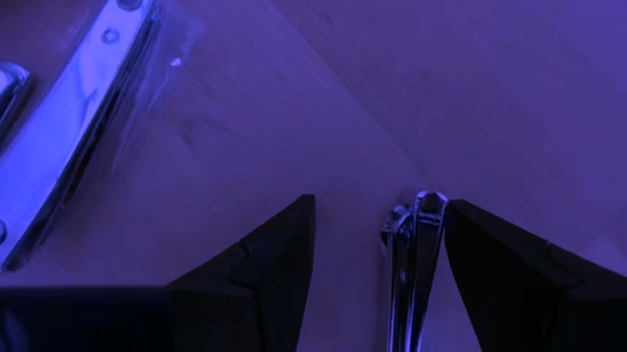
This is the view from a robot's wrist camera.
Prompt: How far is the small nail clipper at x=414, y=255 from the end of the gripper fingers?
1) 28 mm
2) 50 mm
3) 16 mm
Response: 3

